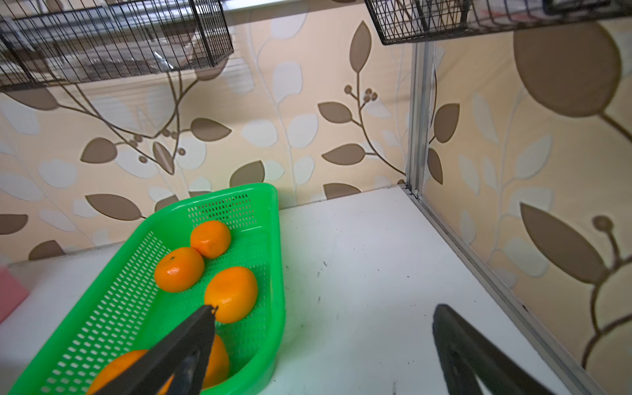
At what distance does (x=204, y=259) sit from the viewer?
0.452 m

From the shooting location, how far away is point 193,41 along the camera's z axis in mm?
391

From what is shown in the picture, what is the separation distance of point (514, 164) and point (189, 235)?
0.589 m

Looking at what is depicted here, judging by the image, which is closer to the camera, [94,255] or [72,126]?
[72,126]

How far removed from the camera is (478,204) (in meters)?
0.361

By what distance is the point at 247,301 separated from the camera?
0.330 m

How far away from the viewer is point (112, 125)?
1.464 feet

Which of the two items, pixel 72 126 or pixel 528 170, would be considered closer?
pixel 528 170

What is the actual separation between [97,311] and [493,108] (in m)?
0.605

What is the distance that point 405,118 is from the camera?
0.556 meters

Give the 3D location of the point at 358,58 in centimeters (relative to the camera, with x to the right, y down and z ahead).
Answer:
(8.2, -27.8, 49.1)

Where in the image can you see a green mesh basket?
(277, 274)

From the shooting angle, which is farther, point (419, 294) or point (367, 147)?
point (367, 147)

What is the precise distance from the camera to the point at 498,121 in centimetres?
30.4

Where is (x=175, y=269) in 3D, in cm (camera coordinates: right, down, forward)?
(-25.1, 12.2, 38.2)

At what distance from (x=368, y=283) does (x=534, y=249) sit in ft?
0.730

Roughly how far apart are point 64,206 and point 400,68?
0.803 metres

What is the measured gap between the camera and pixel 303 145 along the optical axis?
0.561 m
